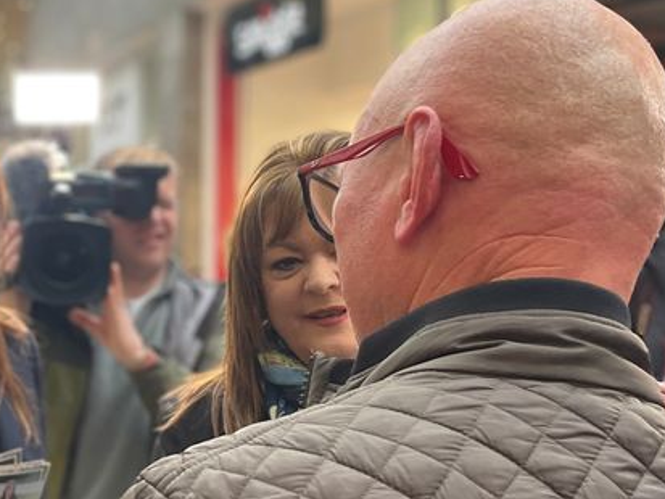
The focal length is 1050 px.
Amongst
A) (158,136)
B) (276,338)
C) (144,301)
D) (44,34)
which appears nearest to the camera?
(276,338)

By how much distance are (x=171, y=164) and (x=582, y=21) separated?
2055mm

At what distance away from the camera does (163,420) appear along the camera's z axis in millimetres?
1997

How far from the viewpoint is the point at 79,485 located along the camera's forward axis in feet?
7.85

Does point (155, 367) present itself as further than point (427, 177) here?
Yes

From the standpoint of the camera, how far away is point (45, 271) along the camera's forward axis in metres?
2.32

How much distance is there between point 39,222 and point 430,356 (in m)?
1.61

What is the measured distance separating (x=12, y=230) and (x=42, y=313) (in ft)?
0.71

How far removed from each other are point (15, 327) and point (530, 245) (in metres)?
1.40

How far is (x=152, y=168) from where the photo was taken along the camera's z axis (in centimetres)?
263

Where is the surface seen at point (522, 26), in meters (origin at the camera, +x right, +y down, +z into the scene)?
(0.16, -0.18, 0.90)

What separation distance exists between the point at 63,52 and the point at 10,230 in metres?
12.4

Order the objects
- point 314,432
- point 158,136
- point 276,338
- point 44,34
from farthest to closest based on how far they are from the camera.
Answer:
1. point 44,34
2. point 158,136
3. point 276,338
4. point 314,432

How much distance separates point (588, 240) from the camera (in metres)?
0.89

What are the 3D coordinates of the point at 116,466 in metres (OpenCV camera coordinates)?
(-0.50, 0.50, 2.37)

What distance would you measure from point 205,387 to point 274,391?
6.3 inches

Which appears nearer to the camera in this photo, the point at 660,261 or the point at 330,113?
the point at 660,261

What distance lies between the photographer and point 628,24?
969 millimetres

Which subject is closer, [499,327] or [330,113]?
[499,327]

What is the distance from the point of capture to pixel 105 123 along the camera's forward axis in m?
12.7

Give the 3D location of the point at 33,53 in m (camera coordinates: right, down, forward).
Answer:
(-4.80, -3.15, 16.56)

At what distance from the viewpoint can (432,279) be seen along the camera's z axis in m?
0.91

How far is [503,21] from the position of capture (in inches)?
35.4
